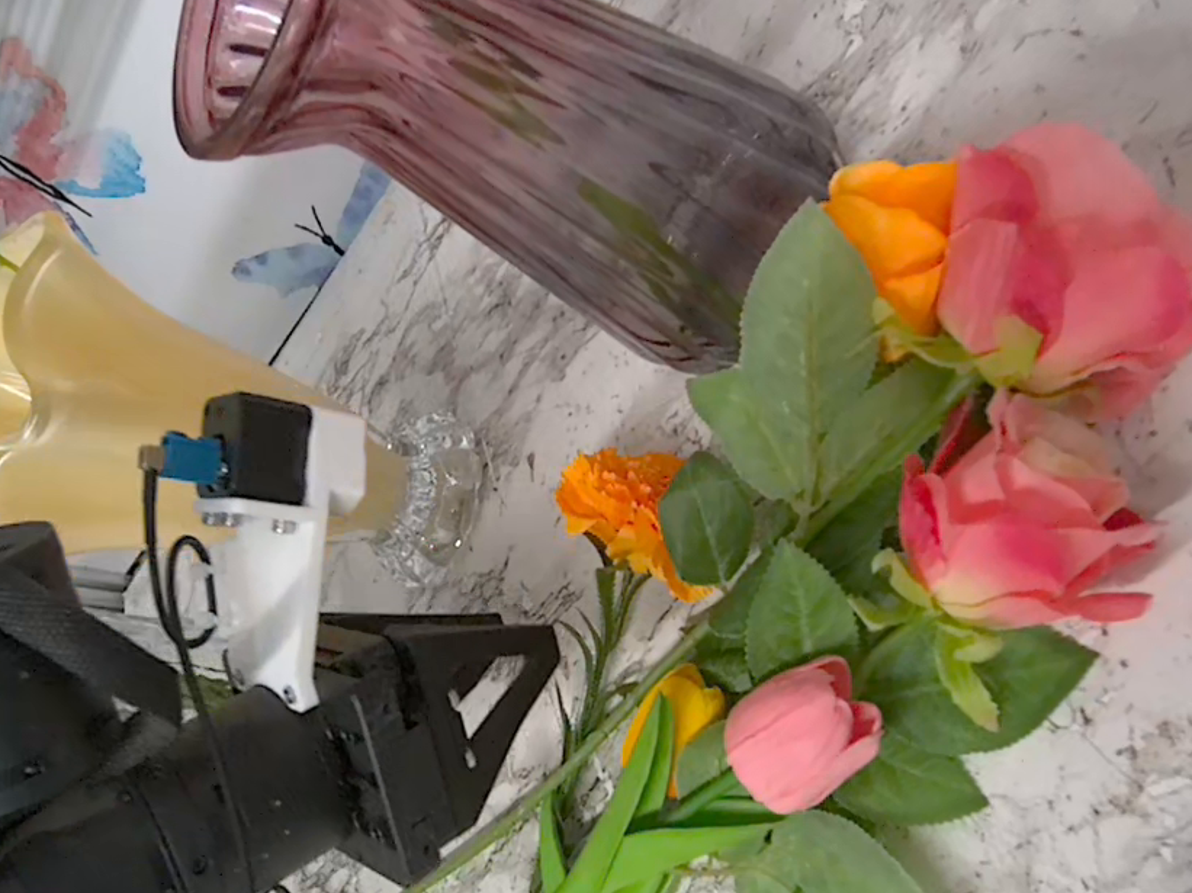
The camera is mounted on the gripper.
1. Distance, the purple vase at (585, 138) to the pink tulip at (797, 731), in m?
Around 0.177 m.
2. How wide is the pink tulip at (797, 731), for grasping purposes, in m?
My estimate is 0.039 m.
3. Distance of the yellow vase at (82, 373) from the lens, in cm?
I'd estimate 36.5 cm.
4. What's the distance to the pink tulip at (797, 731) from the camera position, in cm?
Estimated at 28.0 cm.
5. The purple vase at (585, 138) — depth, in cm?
Close to 29.8 cm.
